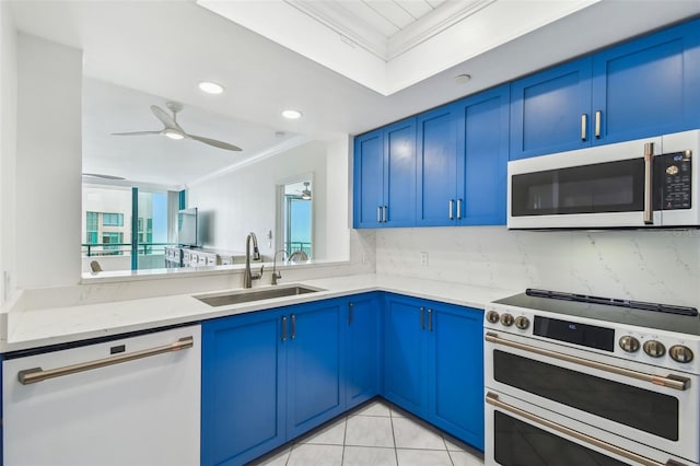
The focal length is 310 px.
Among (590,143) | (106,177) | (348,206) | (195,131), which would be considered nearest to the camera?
(590,143)

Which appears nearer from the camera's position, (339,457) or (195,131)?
(339,457)

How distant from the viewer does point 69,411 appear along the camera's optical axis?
1197mm

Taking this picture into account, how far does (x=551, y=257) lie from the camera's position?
2.01m

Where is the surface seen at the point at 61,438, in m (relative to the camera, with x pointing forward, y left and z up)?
(1.18, 1.09, -0.77)

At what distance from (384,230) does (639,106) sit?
2.04 m

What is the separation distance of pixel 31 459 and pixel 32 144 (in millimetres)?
1381

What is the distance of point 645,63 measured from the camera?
149 cm

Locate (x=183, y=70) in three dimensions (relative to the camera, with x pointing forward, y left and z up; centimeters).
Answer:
(184, 98, 95)

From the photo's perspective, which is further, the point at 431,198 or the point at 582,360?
the point at 431,198

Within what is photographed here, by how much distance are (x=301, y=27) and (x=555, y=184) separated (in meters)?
1.59

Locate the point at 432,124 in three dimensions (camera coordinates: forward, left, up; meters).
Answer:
(2.41, -0.64, 0.84)

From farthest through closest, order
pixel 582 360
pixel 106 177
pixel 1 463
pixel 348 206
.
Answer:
pixel 106 177
pixel 348 206
pixel 582 360
pixel 1 463

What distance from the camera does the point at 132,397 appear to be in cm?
134

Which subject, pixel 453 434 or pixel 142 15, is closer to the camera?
pixel 142 15

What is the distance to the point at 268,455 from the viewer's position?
1837mm

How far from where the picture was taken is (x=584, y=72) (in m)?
1.67

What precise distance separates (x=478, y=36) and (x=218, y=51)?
139 cm

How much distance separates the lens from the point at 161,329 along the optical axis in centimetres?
142

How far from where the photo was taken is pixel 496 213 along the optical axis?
6.65ft

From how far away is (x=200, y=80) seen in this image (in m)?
1.95

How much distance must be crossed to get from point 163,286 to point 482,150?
87.8 inches

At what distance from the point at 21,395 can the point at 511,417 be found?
2.09 metres
